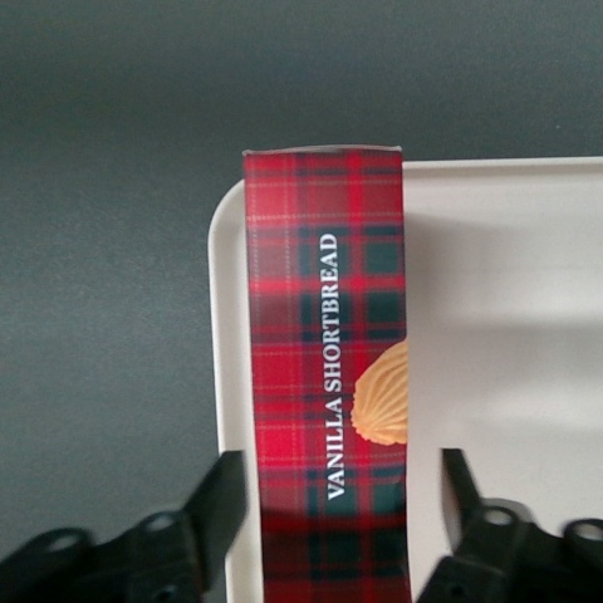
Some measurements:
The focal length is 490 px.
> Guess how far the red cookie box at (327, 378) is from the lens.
around 11.9 centimetres
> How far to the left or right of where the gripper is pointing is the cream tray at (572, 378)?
right by 10.5 centimetres
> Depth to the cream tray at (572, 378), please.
around 22.8 centimetres
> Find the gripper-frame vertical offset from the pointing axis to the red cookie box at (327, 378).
up by 4.2 centimetres
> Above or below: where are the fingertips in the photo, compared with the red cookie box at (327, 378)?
below
